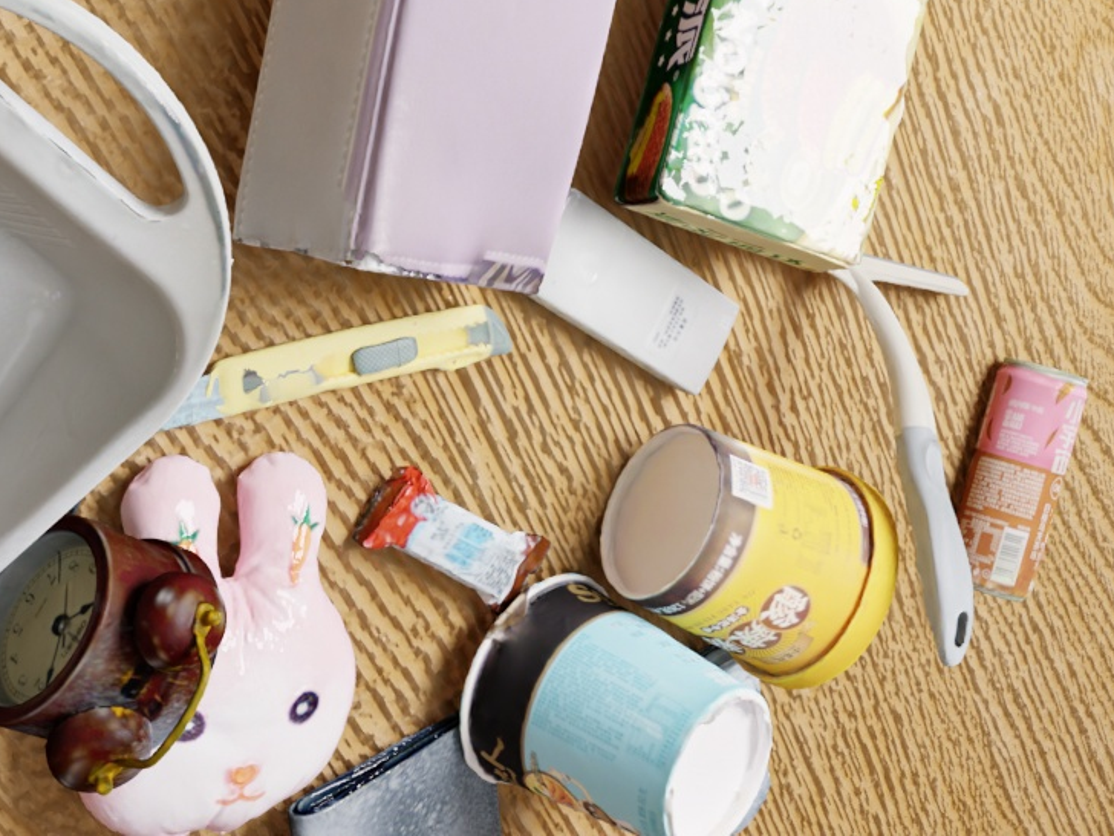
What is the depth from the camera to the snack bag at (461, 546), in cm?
66.4
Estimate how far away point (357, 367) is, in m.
0.614
